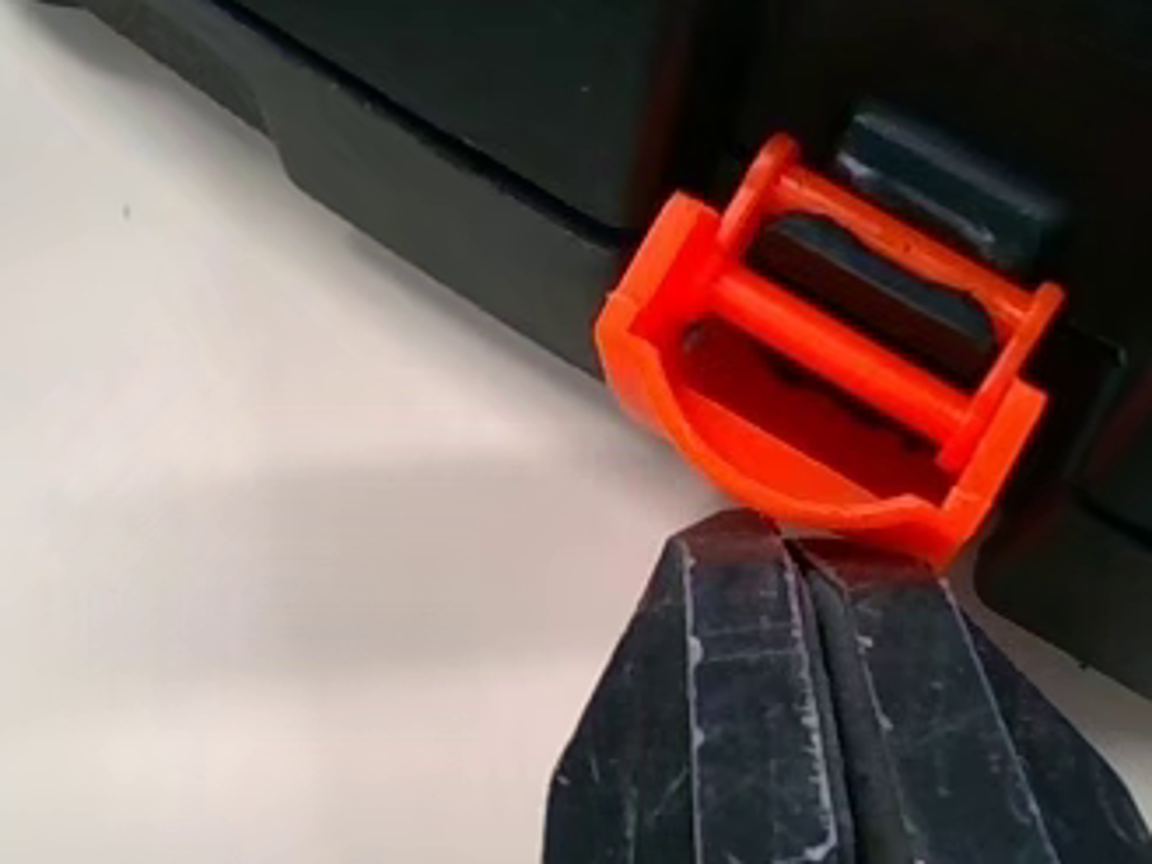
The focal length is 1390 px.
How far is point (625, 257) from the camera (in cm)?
10.4
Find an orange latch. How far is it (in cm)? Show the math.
Pixel: (828, 379)
Opposite edges: (636, 252), (1017, 460)
Apparent size = sqrt((1017 - 636)^2 + (460 - 252)^2) = 434 px
Real size: about 2.9 cm
Depth = focal length * real size / apparent size = 1390 * 2.9 / 434 = 9.3 cm
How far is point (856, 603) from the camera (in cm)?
8.6
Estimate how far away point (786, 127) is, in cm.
9.8
